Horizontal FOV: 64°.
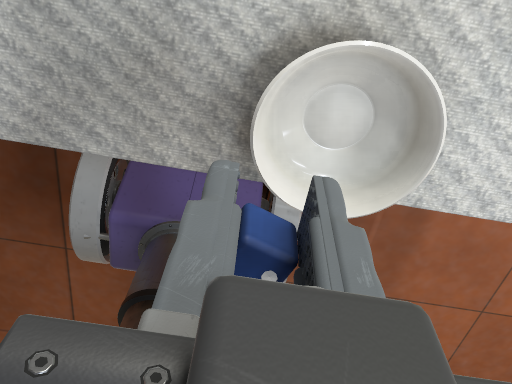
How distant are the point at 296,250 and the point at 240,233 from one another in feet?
0.073

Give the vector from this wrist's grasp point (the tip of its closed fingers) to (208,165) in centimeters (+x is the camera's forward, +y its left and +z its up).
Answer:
(16.1, 4.3, 2.3)

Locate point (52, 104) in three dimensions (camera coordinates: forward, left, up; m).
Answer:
(0.297, 0.148, 0.064)

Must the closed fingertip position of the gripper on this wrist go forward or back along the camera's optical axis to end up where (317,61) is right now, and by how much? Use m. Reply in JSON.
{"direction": "forward", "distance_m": 0.097}

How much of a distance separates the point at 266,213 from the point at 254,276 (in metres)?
0.025

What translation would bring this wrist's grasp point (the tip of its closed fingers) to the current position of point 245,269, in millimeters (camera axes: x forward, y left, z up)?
(-12, 9, -25)

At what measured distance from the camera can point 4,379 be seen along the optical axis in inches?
2.37

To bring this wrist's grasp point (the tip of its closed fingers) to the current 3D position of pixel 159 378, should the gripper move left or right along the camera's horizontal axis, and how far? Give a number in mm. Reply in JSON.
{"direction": "left", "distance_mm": 20}

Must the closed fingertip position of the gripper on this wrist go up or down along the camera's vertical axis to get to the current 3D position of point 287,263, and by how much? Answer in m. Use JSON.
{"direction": "down", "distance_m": 0.022}

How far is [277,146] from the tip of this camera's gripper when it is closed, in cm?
13.5

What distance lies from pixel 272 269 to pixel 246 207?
0.026 meters

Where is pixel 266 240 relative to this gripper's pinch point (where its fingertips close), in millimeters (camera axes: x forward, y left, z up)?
(-15, 2, -14)

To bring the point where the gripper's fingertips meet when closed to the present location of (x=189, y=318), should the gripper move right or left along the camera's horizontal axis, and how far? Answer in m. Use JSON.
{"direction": "left", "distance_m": 0.019}

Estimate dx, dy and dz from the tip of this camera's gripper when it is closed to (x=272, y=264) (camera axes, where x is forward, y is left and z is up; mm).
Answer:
(-14, 0, -23)

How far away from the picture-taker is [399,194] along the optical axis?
0.274m

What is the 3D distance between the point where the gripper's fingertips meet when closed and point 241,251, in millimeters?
27

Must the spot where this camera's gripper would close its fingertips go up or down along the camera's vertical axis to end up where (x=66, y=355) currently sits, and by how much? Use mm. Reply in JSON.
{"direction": "down", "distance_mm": 23}

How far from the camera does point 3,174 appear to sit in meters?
1.305

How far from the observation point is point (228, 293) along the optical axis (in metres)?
0.053

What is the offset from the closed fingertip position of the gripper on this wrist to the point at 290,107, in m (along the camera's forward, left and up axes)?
(0.121, -0.018, 0.060)
